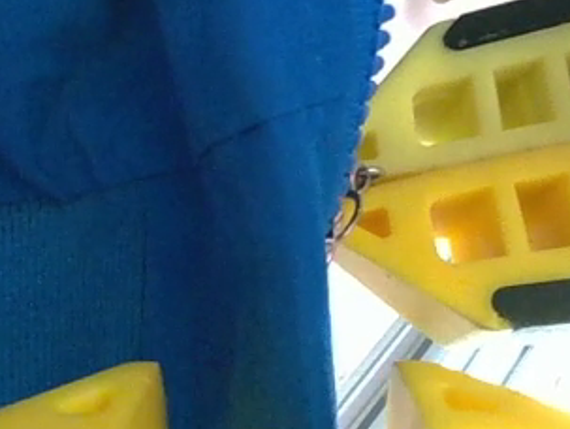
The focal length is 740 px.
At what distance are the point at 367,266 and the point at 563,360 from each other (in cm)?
32.5

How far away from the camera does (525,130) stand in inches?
4.37

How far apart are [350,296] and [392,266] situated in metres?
0.16

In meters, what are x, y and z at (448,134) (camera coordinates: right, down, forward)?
(0.027, -0.013, 0.121)

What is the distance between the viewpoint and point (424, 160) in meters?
0.11

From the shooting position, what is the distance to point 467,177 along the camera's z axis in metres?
0.11

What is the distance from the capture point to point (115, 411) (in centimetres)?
8.1

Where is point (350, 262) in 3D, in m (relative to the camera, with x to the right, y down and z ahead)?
(0.010, 0.007, 0.119)

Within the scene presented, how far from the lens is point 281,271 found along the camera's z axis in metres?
0.09

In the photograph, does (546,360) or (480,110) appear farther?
(546,360)

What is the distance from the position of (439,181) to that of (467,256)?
13 mm

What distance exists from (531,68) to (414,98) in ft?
0.06

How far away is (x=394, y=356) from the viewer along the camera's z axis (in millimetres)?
293

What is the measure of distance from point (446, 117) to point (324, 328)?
4.3 centimetres

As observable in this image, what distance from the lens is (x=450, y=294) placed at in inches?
4.32

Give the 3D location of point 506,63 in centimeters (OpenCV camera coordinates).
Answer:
(3.4, -2.3, 11.3)

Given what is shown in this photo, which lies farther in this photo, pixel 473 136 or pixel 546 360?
pixel 546 360

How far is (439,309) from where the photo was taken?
111 millimetres

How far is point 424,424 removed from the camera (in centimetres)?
8.1
